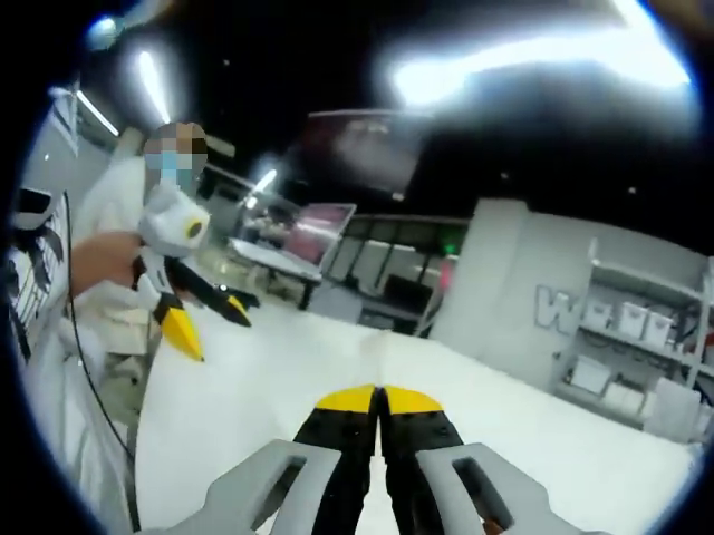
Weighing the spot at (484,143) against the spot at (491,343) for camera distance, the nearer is the spot at (484,143).
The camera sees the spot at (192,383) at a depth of 0.18 m.
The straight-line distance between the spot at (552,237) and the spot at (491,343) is 1.55 m.
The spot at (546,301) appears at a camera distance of 2.20 m.
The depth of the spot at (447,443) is 0.06 m.
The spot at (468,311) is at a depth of 2.70 m.
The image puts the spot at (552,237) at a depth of 2.32 m.
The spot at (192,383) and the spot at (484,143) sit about 2.96 m from each other.
